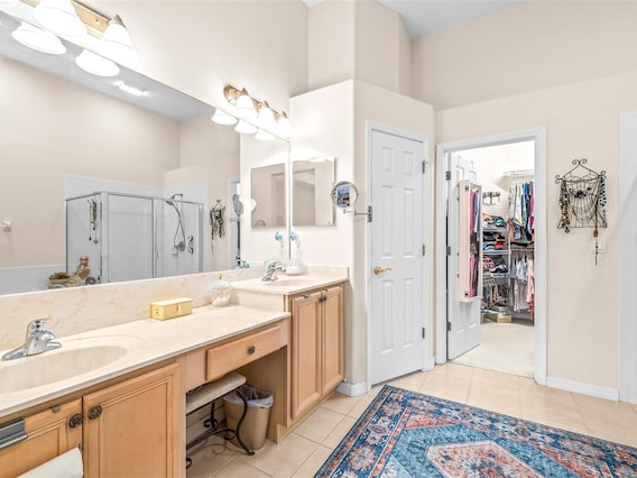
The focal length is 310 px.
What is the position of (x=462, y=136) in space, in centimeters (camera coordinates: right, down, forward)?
(135, -96, 297)

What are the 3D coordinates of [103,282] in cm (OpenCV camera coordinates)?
(-105, 21, 152)

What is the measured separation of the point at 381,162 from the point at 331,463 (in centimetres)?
213

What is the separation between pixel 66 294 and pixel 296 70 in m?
2.48

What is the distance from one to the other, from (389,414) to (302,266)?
1.27 m

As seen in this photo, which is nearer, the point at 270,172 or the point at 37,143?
the point at 37,143

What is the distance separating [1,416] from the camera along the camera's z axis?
81 cm

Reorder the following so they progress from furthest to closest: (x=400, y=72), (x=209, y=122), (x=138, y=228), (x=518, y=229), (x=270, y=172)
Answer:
(x=518, y=229) → (x=400, y=72) → (x=270, y=172) → (x=209, y=122) → (x=138, y=228)

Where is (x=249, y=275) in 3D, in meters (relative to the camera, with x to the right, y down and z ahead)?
(-0.53, 0.28, 2.42)

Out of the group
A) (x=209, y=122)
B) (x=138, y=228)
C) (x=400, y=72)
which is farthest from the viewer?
(x=400, y=72)

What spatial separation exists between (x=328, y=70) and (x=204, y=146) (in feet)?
4.91

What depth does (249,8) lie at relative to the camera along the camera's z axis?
2.36 metres

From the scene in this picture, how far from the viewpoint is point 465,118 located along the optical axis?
296 centimetres

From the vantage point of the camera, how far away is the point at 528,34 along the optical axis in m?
2.87

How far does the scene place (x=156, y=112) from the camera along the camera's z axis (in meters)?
1.80

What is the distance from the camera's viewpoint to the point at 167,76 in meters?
1.84

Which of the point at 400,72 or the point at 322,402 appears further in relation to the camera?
the point at 400,72

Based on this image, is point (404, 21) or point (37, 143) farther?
point (404, 21)

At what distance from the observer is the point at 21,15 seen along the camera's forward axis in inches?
50.4

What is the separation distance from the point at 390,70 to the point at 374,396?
9.60ft

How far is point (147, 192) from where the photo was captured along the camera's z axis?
174cm

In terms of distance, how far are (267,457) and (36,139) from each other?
6.35 feet

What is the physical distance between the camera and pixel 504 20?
2.99m
